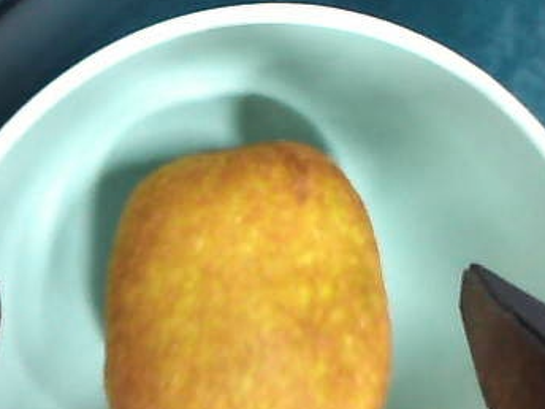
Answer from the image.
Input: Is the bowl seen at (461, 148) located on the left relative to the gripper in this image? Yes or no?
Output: No
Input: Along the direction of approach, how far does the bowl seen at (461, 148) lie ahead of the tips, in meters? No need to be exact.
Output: Approximately 0.03 meters
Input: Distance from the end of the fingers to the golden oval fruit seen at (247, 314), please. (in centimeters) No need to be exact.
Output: Approximately 1 centimeter
